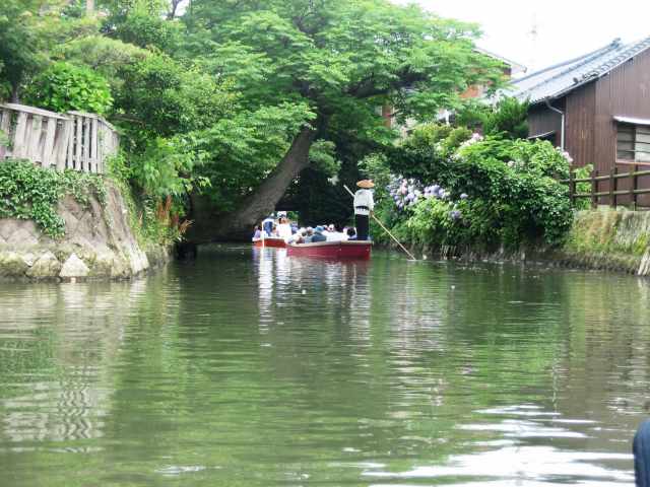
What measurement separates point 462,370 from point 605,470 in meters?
2.99

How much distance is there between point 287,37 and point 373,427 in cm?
2540

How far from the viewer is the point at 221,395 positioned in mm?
6383

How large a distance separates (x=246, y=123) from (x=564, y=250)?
9.32 m

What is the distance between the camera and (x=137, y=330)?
10031mm

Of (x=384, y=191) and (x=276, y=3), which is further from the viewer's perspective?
(x=384, y=191)

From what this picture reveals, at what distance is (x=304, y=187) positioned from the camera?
178 ft

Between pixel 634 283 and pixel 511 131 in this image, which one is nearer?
pixel 634 283

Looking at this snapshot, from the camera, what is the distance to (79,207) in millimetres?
17094

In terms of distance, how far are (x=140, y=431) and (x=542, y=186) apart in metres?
24.3

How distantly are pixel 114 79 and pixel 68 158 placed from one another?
3.63m

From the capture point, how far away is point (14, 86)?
59.2ft

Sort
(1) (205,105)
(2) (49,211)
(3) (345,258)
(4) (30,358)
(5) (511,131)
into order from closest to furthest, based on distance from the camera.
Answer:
(4) (30,358) < (2) (49,211) < (1) (205,105) < (3) (345,258) < (5) (511,131)

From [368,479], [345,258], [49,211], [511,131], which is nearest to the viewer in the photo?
[368,479]

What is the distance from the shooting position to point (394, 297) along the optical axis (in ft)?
49.3

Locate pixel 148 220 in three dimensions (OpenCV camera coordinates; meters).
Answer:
(-4.20, -0.54, 23.92)

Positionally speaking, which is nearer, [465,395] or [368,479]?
[368,479]

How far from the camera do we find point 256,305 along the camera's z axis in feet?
43.4

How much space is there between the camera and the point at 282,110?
28.4 meters

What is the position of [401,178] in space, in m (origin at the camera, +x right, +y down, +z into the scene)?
(3.16, -2.70, 41.44)

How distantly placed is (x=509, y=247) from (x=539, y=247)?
5.25 ft

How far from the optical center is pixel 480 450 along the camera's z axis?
16.1 ft

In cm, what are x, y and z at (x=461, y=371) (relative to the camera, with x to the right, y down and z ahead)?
(102, 96, 751)
